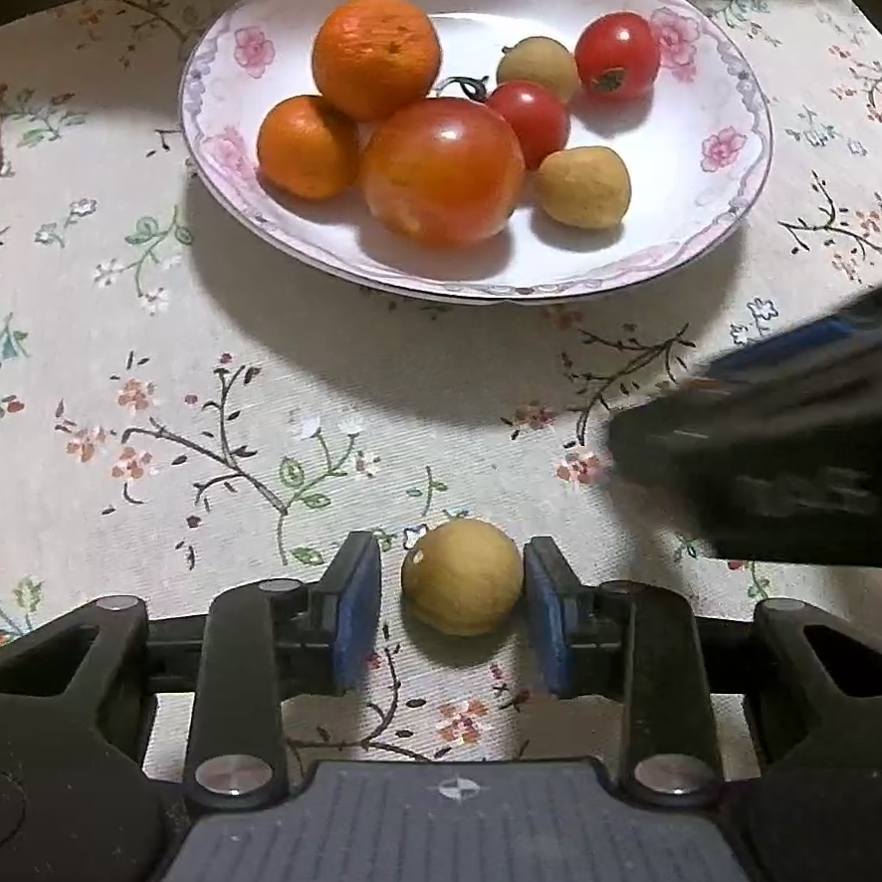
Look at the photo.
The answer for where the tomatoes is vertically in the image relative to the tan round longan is up.
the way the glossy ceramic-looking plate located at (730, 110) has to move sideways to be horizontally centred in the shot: left.
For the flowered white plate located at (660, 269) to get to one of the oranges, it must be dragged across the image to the left.
